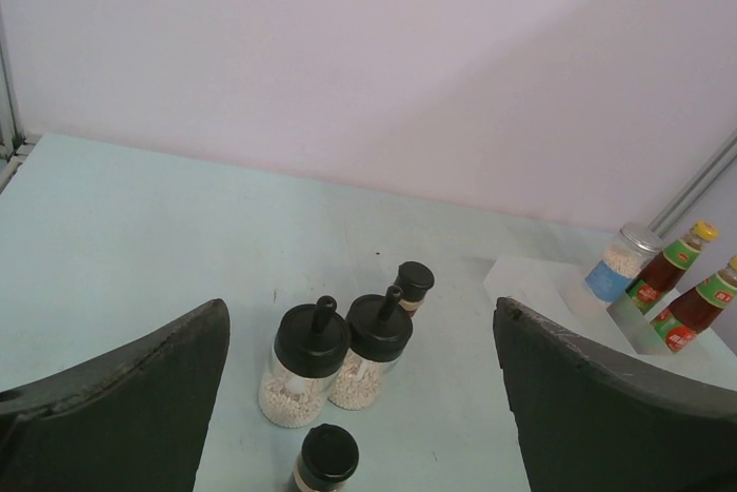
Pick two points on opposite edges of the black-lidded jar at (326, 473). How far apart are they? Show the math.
True size ≈ 3.6 cm
Endpoints: (296, 460), (345, 481)
Apparent size = sqrt((345 - 296)^2 + (481 - 460)^2) = 53 px
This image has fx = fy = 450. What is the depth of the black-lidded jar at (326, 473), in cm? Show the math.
Distance = focal length * true size / apparent size = 450 * 3.6 / 53 = 30.6 cm
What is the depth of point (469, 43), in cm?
65.1
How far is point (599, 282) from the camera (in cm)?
66.7
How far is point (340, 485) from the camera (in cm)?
30.8
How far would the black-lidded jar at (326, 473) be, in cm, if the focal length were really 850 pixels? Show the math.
Distance = focal length * true size / apparent size = 850 * 3.6 / 53 = 57.7 cm
